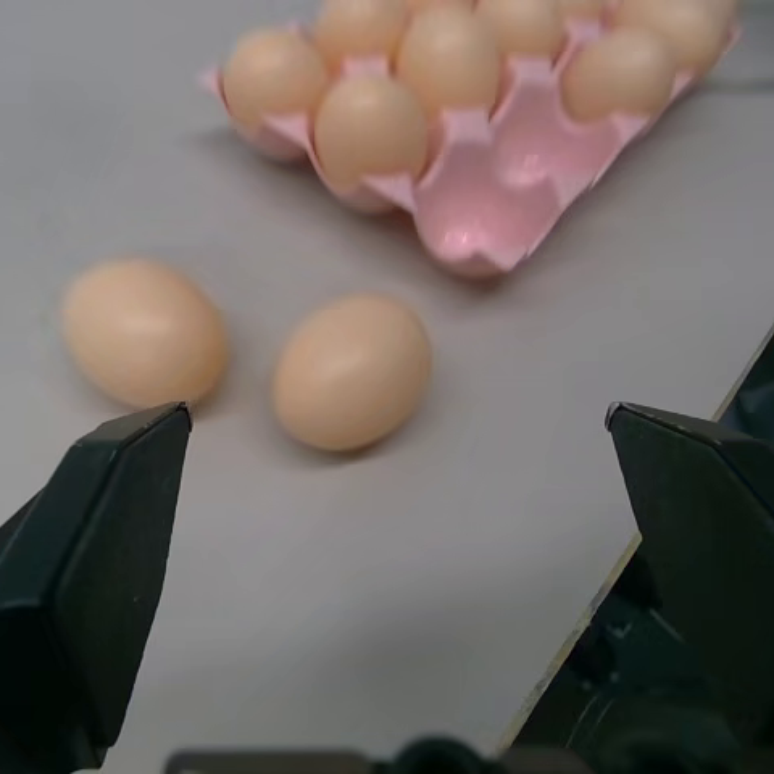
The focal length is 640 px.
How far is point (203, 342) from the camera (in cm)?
16.7
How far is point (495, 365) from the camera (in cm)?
20.1
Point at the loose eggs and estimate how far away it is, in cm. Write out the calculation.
Pixel: (349, 368)
Edges: (275, 412), (428, 336)
Size in the image = sqrt((428 - 275)^2 + (412 - 336)^2) = 171 px
Actual size ≈ 4.6 cm
Depth = focal length * actual size / size in the image = 640 * 4.6 / 171 = 17.2 cm
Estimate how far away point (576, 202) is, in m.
0.254
